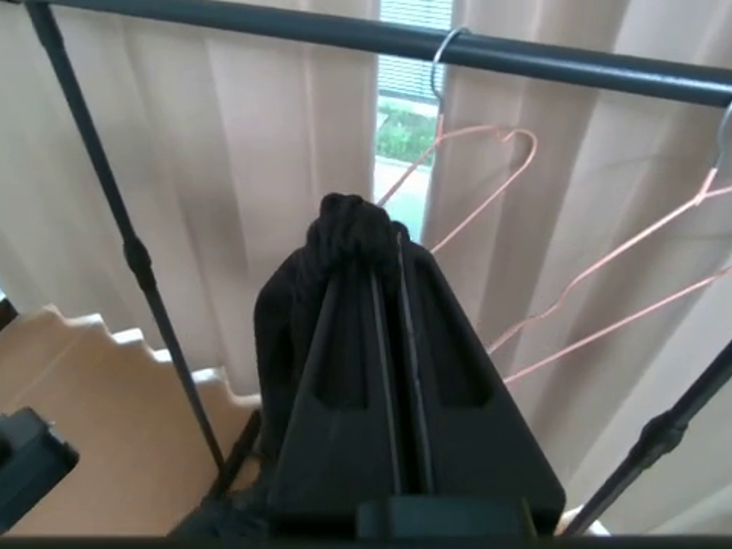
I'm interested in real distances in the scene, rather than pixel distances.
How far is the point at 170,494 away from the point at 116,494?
14.5cm

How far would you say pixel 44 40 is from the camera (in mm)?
513

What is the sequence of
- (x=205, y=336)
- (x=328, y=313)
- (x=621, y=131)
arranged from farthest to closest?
1. (x=205, y=336)
2. (x=621, y=131)
3. (x=328, y=313)

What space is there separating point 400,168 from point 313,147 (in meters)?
0.146

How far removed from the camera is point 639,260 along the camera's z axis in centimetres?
65.7

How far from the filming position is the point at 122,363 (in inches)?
63.50

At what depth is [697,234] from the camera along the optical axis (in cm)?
58.2

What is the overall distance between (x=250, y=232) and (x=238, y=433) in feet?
2.512

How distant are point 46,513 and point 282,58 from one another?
51.83 inches

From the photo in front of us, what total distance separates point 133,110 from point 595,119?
0.759 metres

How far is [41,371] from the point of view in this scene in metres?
1.587

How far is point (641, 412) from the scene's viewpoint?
2.673 feet

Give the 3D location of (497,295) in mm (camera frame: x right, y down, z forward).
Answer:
(209, 33, 798)

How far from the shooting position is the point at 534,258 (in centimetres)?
68.6

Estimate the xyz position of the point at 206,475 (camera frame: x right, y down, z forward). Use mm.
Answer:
(-439, 553, 1344)

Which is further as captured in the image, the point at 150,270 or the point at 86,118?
the point at 150,270

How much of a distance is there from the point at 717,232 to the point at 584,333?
295 millimetres

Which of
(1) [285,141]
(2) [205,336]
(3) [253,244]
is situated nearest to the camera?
(1) [285,141]

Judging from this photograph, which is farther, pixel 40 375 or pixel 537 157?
pixel 40 375

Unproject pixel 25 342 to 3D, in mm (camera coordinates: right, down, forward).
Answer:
(-1189, 237, 1669)

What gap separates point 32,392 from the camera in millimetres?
1530

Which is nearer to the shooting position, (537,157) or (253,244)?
(537,157)

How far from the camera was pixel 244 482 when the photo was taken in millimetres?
1317
